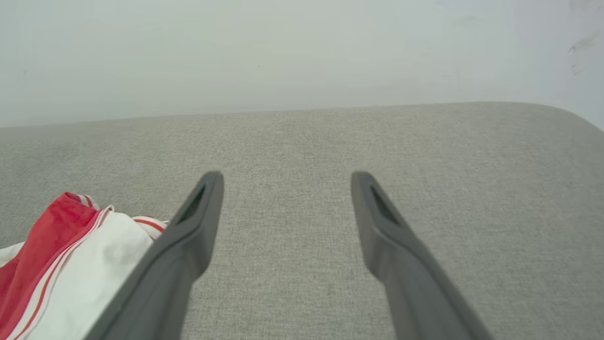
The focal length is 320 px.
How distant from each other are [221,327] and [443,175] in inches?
9.61

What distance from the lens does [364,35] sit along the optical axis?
0.552m

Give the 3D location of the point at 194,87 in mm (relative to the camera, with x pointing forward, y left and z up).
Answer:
(615, 212, 163)

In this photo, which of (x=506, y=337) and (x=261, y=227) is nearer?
(x=506, y=337)

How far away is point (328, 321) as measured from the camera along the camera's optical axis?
21.8 centimetres

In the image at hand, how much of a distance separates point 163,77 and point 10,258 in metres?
0.431

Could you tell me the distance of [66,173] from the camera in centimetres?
36.1

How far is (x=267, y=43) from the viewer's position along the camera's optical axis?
56.1 centimetres

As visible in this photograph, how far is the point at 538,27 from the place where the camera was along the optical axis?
542mm

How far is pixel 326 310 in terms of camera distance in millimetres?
223

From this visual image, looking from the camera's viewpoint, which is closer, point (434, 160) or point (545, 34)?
point (434, 160)

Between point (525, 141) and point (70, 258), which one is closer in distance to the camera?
point (70, 258)

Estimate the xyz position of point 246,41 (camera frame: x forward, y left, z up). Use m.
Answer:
(0.560, 0.100, 0.229)

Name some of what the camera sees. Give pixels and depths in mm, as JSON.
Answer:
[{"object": "garment", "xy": [27, 297], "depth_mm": 204}]

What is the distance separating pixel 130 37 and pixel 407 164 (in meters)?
0.533

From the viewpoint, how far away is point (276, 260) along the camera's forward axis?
0.254 metres

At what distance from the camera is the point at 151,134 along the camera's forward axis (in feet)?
1.412

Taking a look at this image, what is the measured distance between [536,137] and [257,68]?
1.434ft
